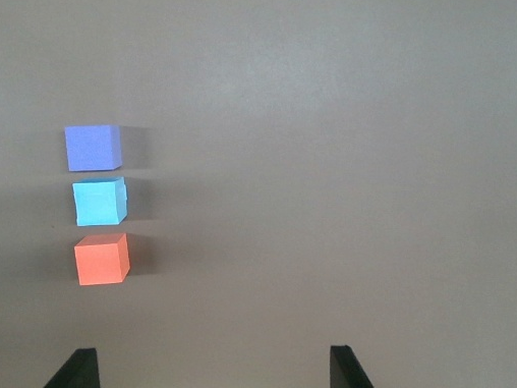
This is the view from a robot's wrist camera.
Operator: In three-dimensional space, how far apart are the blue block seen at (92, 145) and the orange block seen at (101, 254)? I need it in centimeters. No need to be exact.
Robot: 15
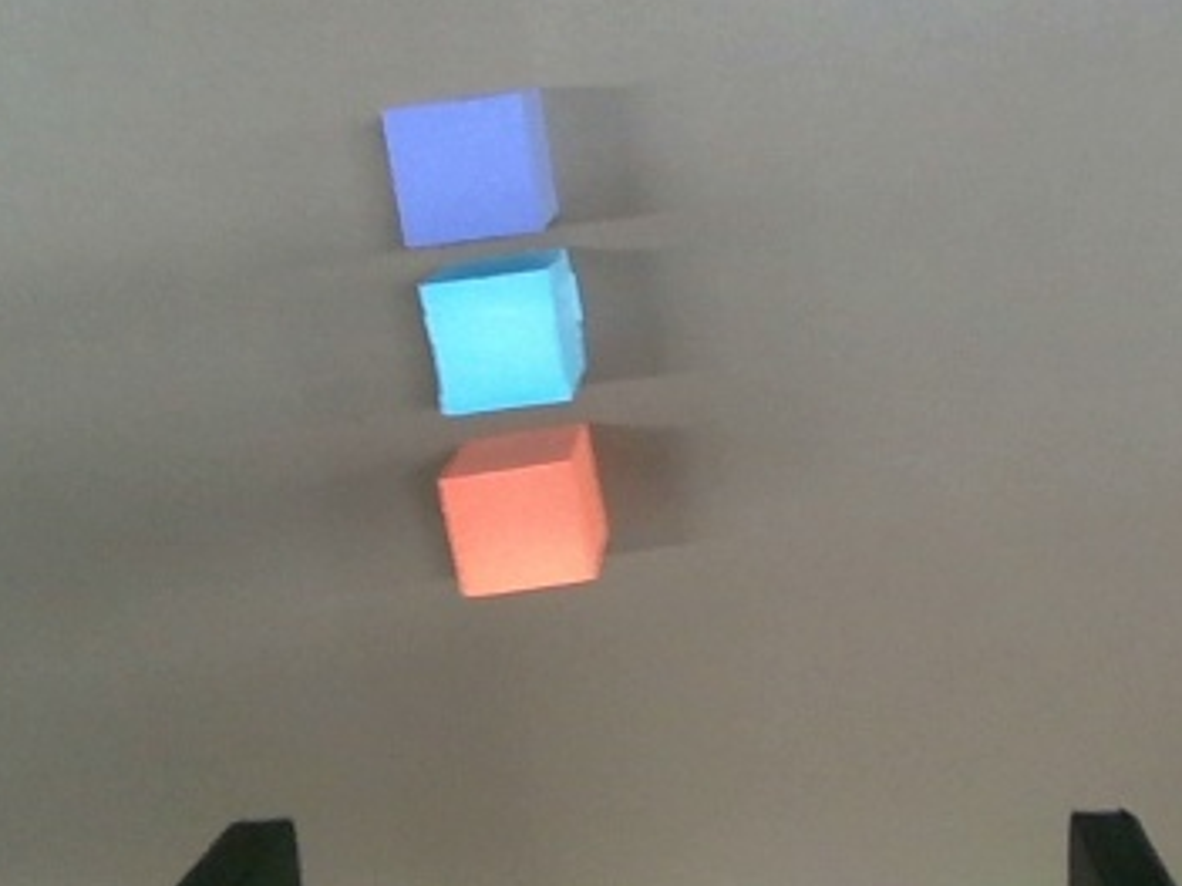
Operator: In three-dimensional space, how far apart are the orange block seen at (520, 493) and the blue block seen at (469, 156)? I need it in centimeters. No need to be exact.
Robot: 15
